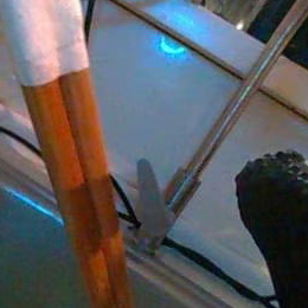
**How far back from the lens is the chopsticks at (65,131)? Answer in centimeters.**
The chopsticks at (65,131) sit 8.8 cm from the camera.

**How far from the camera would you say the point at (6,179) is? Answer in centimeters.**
Seen from the camera, the point at (6,179) lies at a depth of 42.9 cm.

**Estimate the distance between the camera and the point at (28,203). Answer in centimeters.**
Seen from the camera, the point at (28,203) lies at a depth of 42.5 cm.

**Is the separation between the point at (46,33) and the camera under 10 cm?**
Yes.

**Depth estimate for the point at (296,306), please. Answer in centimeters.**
From the viewpoint of this photo, the point at (296,306) is 8.6 cm away.

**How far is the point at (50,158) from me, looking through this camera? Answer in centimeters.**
The z-distance from the camera to the point at (50,158) is 9.0 cm.

